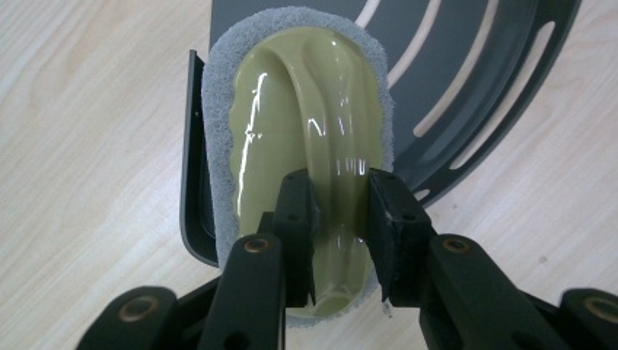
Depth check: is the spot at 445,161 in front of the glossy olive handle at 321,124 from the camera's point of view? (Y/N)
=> N
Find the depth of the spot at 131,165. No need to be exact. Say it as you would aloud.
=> Twenty-one centimetres
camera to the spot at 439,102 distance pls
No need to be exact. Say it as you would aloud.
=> Twenty-two centimetres
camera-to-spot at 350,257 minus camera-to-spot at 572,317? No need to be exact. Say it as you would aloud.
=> Five centimetres
